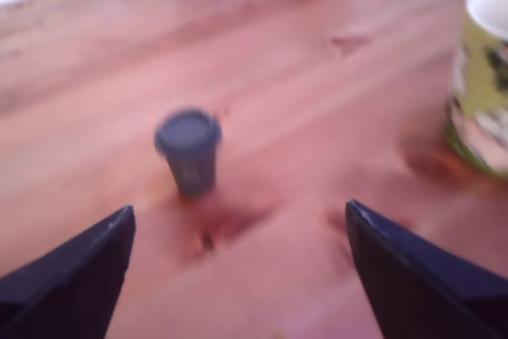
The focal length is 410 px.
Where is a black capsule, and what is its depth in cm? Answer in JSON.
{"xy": [189, 149], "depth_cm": 20.2}
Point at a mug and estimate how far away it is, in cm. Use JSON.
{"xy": [481, 80], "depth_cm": 20.5}
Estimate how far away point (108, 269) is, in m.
0.107
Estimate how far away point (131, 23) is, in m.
0.410
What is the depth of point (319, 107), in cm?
28.3
